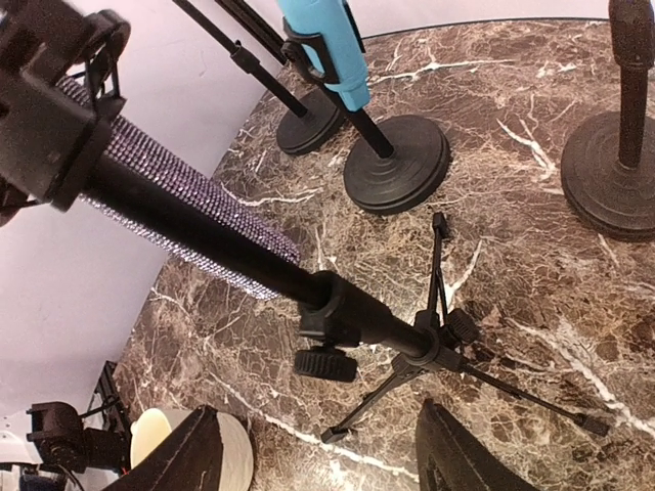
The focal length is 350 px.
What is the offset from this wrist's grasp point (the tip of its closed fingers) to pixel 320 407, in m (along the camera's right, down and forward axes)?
(0.002, 0.083, 0.178)

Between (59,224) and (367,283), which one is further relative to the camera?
(59,224)

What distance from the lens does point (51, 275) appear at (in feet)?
1.582

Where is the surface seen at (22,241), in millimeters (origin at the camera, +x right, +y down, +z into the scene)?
(-488, -7, 435)

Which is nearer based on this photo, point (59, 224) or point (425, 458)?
point (425, 458)

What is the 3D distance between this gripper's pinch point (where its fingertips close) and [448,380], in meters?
0.162

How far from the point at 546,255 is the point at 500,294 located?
43mm

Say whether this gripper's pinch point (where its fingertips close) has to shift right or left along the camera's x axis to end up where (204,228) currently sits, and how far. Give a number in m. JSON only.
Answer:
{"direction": "left", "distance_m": 0.027}

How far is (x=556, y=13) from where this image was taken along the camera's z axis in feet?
0.948

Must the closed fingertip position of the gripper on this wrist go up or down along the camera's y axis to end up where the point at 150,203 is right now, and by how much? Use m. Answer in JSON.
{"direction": "up", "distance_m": 0.061}

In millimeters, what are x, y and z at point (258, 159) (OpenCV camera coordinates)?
(-90, -132, 513)

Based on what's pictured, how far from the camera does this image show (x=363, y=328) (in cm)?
12.3

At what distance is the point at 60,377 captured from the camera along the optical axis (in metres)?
0.521

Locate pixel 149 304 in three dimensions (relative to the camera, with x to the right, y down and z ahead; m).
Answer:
(-0.286, 0.098, 0.546)

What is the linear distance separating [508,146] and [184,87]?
0.545 m

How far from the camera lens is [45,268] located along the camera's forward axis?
47.3 centimetres

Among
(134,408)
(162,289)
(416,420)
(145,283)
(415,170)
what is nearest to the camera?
(416,420)

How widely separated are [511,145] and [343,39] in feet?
0.576

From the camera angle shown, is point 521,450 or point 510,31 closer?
point 521,450

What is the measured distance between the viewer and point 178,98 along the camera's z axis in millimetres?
563

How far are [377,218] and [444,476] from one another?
0.264 metres

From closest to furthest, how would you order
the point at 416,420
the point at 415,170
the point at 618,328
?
1. the point at 618,328
2. the point at 416,420
3. the point at 415,170

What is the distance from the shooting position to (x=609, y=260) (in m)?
0.179

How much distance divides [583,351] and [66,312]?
0.708m

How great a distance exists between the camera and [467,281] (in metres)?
0.243

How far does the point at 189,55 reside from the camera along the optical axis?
1.809 ft

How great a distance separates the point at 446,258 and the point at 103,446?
50.0cm
